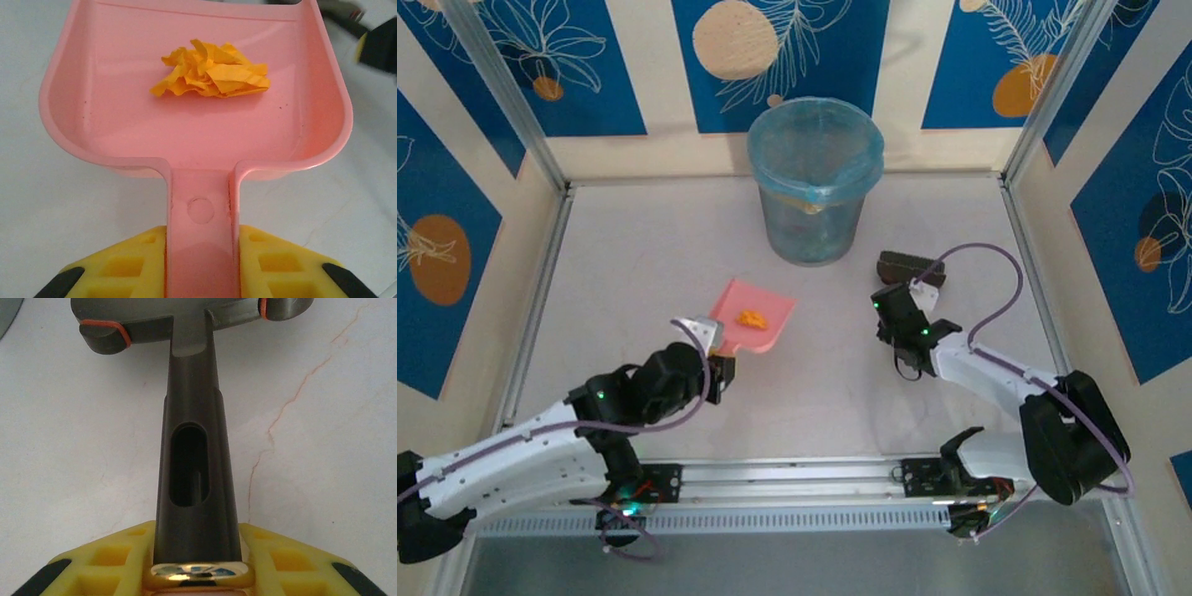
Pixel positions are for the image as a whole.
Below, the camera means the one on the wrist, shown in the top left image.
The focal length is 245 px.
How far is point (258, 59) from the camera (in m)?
0.150
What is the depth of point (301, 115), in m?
0.140
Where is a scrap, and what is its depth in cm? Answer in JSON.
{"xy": [211, 69], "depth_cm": 13.8}
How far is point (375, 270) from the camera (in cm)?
26.9
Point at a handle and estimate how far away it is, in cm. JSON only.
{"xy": [199, 211], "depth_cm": 8.5}
